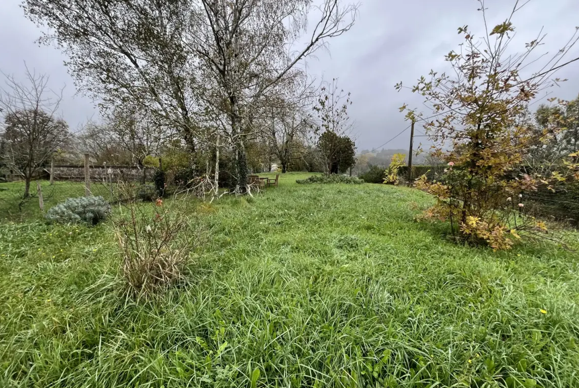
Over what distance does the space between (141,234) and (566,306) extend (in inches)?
158

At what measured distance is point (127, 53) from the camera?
27.8ft

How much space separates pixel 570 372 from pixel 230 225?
4.28 m

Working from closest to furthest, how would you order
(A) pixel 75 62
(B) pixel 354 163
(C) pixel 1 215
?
(C) pixel 1 215
(A) pixel 75 62
(B) pixel 354 163

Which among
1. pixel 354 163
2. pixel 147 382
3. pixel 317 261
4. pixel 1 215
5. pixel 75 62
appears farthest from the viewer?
pixel 354 163

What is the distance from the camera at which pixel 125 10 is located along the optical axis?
7861mm

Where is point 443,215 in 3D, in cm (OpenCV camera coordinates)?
(280, 40, 366)

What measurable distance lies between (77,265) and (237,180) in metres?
6.62

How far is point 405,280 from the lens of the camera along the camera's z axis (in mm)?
2183

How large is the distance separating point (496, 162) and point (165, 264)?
466 centimetres

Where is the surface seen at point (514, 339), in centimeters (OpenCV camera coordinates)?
(159, 103, 142)

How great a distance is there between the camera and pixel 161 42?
813 centimetres

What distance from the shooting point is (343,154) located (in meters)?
18.0

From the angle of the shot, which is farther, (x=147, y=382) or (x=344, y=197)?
(x=344, y=197)

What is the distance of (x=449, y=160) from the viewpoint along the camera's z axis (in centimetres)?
348

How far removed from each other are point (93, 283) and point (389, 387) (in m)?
2.94

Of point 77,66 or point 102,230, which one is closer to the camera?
point 102,230

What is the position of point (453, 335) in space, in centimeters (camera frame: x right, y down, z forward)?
(123, 105, 151)

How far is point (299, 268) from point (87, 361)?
6.13ft

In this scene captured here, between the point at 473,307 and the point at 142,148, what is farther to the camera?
the point at 142,148

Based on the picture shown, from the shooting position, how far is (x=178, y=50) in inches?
334

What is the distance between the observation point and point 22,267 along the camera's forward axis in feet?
8.69

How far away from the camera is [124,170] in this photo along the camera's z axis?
1188 centimetres
